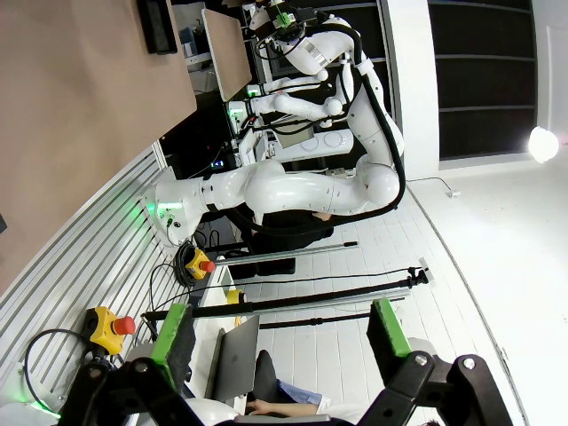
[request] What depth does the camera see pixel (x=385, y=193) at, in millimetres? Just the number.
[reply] 803
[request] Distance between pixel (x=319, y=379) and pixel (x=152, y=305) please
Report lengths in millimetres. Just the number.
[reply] 1997
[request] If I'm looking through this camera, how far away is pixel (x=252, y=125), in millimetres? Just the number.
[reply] 2303
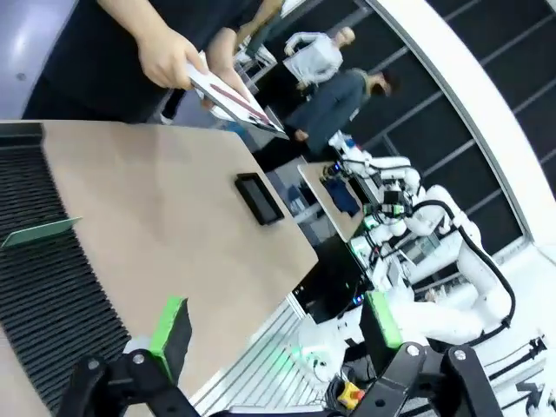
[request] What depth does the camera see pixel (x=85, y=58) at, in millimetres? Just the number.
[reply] 529
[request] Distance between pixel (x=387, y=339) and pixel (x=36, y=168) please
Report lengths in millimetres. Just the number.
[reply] 551
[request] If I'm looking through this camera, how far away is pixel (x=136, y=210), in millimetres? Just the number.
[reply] 595
